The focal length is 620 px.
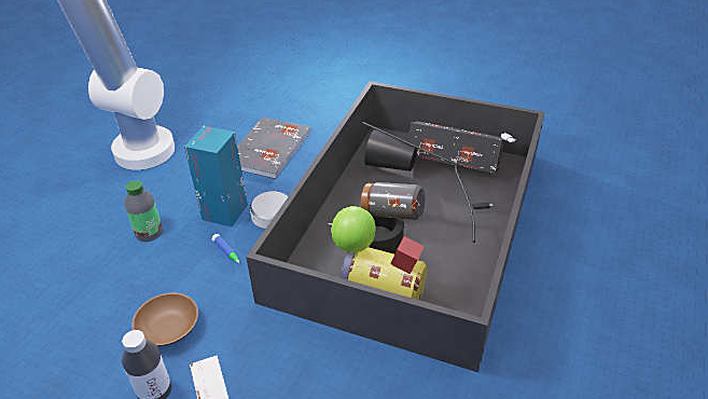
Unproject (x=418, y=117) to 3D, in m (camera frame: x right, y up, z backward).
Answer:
(0.151, 0.192, -1.436)

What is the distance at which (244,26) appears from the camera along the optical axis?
194.3 cm

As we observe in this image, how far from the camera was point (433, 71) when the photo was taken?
1702 millimetres

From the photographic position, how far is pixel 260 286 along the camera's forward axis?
105.5 centimetres

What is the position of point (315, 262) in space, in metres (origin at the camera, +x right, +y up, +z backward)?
(-0.073, -0.119, -1.164)

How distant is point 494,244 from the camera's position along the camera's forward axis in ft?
3.911

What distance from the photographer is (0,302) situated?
1.107 metres

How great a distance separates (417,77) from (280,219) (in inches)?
29.91

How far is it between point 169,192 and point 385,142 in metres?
0.479

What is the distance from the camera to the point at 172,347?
102.7 cm

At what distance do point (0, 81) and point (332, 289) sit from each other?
50.99 inches

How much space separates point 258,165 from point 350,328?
19.40 inches

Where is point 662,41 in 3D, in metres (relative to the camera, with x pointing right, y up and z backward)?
(0.899, 0.461, -1.806)

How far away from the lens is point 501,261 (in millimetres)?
999

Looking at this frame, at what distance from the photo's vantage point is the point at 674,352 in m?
1.006

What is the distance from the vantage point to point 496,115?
53.53 inches

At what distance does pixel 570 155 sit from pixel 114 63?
3.295ft

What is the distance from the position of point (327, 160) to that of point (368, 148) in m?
0.105
